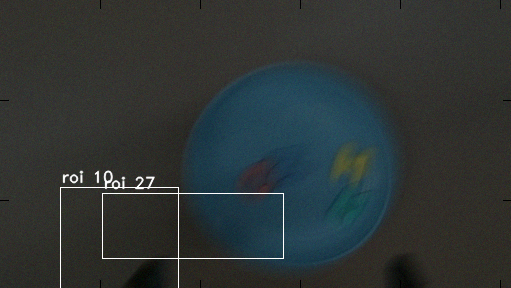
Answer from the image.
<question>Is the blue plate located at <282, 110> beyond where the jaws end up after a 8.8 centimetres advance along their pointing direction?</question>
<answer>Yep</answer>
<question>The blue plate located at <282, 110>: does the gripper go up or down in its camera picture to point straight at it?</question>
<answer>Up</answer>
